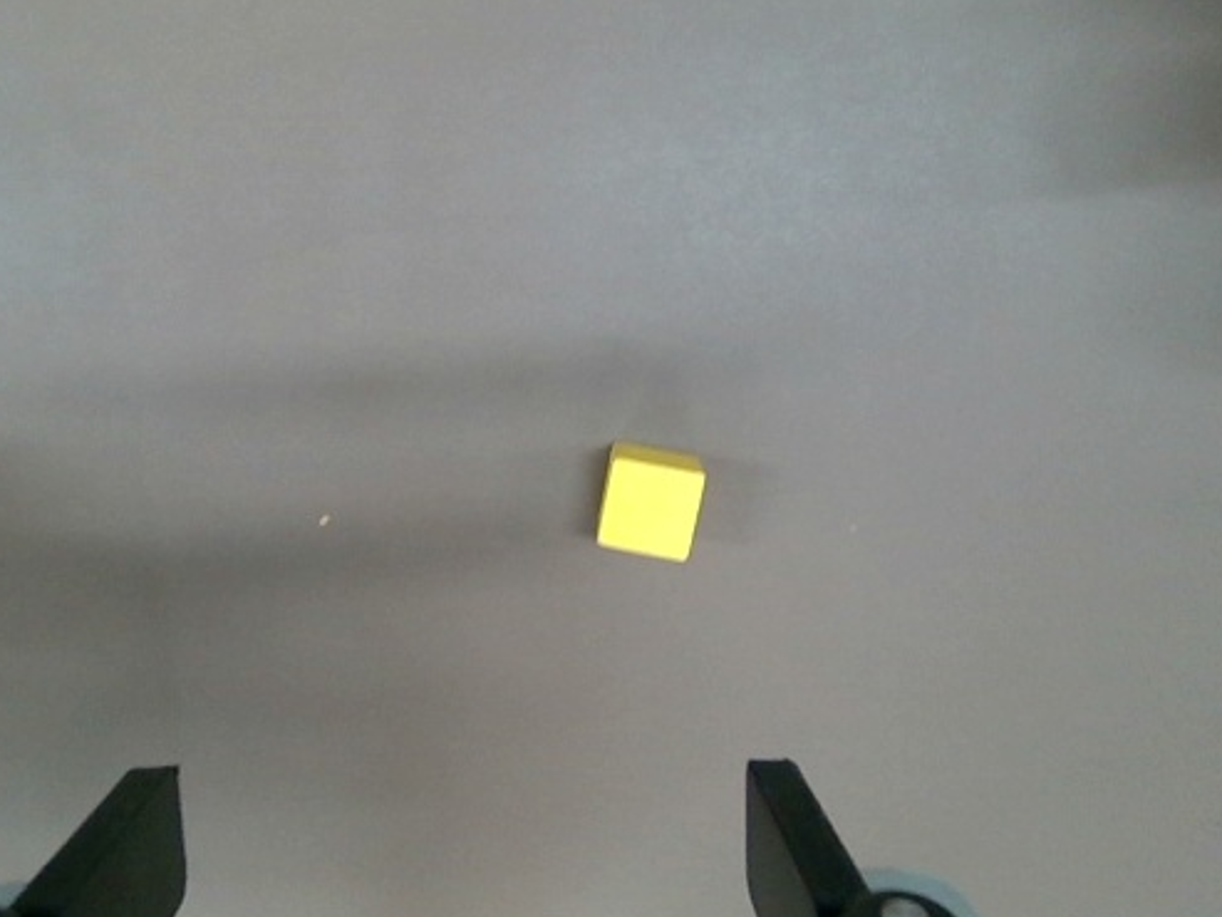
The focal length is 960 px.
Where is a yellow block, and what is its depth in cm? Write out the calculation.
Position in the image: (648, 499)
Edge pixels: (640, 556), (661, 449)
Size in the image = √((661 - 640)² + (556 - 449)²) = 109 px
Physical size ≈ 6.0 cm
Depth = focal length · physical size / size in the image = 960 · 6.0 / 109 = 52.8 cm
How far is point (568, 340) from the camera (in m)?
0.554
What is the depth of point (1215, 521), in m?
0.538
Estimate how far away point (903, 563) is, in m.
0.558
